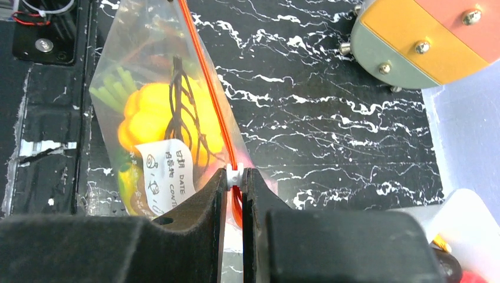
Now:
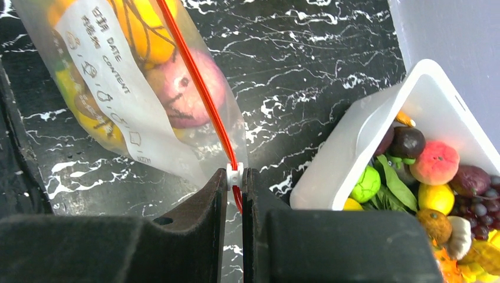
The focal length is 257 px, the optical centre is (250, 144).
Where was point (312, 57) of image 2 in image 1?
[350, 159]
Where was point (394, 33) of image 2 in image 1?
[432, 149]
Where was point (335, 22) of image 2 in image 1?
[376, 130]
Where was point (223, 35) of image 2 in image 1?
[272, 127]
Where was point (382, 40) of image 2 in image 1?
[420, 154]
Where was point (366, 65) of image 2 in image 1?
[402, 174]
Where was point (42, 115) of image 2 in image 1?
[105, 169]
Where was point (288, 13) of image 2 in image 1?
[333, 117]
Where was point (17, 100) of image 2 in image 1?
[90, 153]
